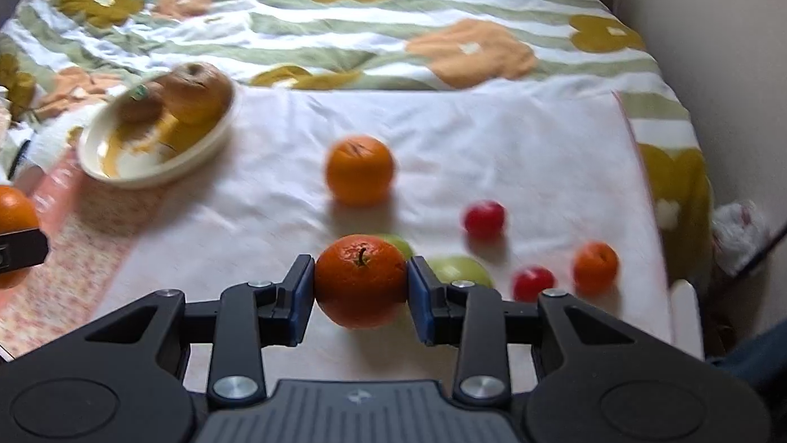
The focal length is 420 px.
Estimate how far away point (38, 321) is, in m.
0.278
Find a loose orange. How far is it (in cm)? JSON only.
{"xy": [359, 170], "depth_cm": 33.4}
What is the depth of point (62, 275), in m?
0.316
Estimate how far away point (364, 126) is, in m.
0.430
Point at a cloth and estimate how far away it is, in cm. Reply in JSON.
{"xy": [559, 185], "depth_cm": 35.0}
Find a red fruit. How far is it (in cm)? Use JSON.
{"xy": [483, 218], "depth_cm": 31.2}
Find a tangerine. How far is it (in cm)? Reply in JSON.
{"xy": [361, 280], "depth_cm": 12.8}
